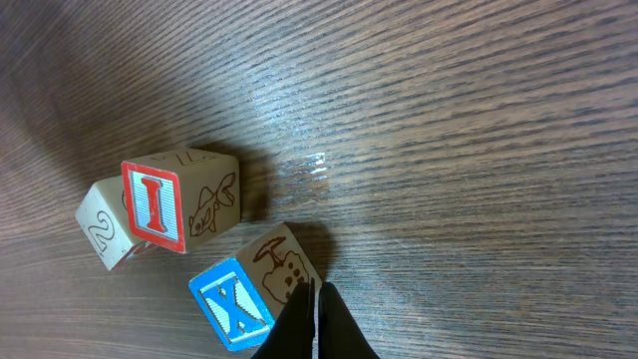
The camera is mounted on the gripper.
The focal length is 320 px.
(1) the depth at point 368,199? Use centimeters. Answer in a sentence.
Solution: The depth of point 368,199 is 11.0 cm.
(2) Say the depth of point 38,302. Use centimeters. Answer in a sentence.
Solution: By my estimate, point 38,302 is 26.1 cm from the camera.
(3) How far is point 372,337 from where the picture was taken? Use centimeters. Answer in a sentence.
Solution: From where the picture was taken, point 372,337 is about 12.3 cm away.
